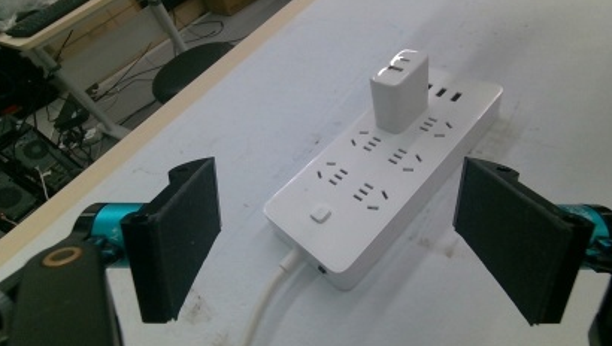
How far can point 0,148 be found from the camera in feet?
3.98

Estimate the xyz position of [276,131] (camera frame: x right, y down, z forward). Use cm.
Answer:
(-3.2, -4.5, 35.6)

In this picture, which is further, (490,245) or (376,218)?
(376,218)

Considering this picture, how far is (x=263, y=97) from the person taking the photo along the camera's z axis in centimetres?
40.6

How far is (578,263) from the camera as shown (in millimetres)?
65

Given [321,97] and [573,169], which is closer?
[573,169]

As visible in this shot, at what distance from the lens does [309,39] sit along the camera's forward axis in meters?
0.48

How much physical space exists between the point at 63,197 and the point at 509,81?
1.676 ft

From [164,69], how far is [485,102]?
1063 millimetres

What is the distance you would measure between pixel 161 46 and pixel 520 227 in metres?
2.71

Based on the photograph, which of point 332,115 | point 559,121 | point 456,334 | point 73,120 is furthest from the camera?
point 73,120

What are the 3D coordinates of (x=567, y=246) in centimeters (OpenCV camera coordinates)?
(5.2, 1.5, 6.3)

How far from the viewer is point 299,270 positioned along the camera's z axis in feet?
0.80

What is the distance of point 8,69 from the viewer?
78.31 inches

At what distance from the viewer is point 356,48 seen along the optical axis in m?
0.43

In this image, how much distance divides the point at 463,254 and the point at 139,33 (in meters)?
1.90

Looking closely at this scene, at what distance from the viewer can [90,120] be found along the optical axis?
1853 mm

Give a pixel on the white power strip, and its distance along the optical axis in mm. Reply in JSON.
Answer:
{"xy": [388, 190], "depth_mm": 235}
